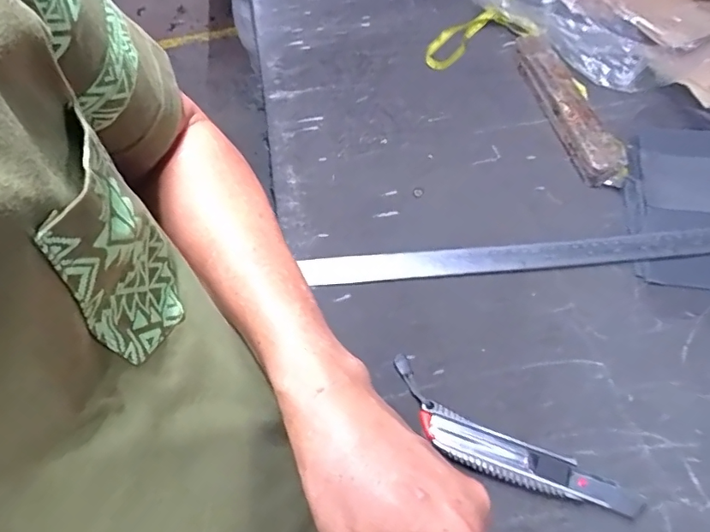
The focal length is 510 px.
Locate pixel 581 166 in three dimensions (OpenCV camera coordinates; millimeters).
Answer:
(250, -110, 565)

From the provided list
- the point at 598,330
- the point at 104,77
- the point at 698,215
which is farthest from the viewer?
the point at 698,215

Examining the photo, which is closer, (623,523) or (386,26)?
(623,523)

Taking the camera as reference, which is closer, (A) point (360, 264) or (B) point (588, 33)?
(A) point (360, 264)

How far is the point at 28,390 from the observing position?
0.588 ft

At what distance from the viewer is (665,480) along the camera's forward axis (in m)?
0.39

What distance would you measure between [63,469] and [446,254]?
15.72 inches

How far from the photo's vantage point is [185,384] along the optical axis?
239mm

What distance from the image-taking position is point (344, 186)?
1.950ft

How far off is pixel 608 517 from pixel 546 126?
1.411ft

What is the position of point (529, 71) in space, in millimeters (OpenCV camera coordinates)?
(231, -258, 679)

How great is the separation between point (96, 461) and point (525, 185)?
50.3cm

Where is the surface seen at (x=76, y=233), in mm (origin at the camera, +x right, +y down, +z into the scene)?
(-98, -11, 182)

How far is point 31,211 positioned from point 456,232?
0.43 metres

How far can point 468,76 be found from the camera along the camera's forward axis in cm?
71.4

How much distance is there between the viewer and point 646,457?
400 mm

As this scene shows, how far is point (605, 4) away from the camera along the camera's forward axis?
73.0cm

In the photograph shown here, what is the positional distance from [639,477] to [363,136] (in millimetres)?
463

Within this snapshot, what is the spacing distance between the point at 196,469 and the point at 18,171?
0.14m

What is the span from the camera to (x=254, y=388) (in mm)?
269

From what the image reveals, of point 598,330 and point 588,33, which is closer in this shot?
point 598,330

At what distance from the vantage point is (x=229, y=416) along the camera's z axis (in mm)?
246

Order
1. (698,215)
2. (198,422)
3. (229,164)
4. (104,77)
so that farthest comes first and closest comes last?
(698,215), (229,164), (104,77), (198,422)
